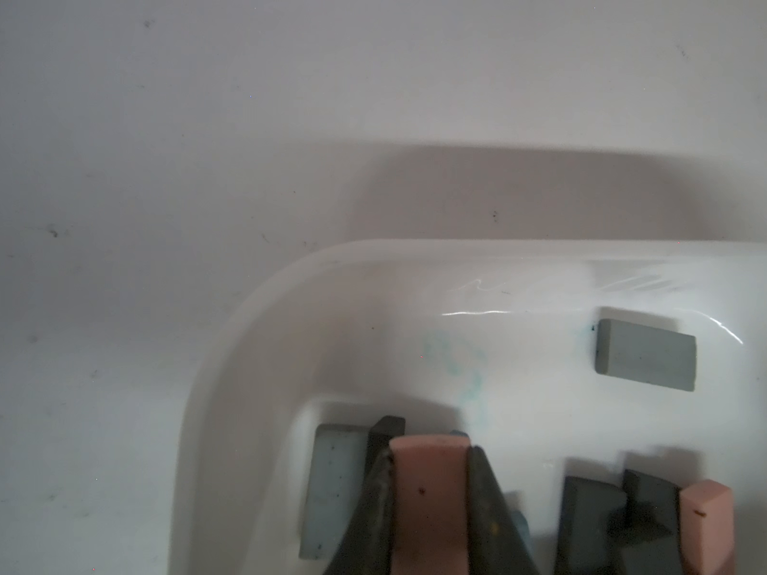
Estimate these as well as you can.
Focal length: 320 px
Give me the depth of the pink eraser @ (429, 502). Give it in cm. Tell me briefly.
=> It's roughly 8.1 centimeters from the lens.
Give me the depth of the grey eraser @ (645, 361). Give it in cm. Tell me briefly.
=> It's roughly 14.8 centimeters from the lens.
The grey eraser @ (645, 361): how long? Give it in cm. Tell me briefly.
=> 5.0 centimeters, roughly.
